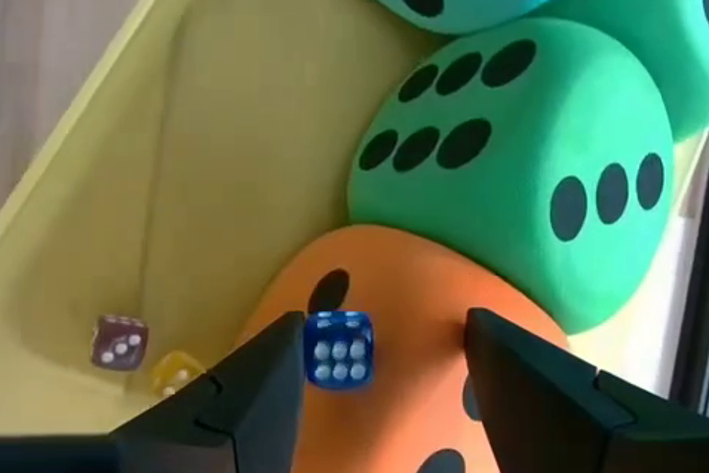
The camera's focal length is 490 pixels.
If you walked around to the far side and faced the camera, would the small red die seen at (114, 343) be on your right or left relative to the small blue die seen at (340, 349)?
right
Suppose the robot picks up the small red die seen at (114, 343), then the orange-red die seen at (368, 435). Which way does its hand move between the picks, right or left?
right
